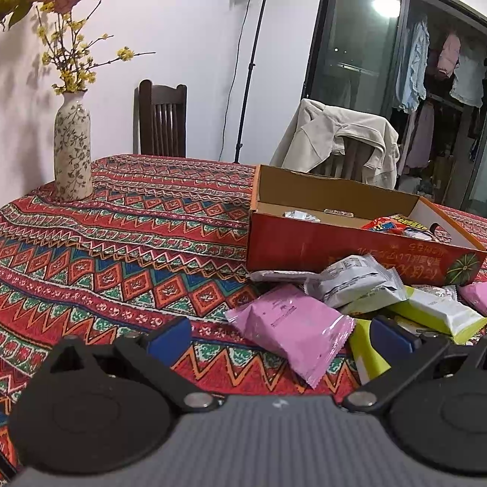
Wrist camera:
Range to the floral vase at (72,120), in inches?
12.8
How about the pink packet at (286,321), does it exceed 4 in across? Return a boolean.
False
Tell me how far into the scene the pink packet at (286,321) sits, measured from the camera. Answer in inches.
8.7
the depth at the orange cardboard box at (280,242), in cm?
29.2
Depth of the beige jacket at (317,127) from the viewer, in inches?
46.5
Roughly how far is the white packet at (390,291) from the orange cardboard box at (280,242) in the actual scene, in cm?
12.3
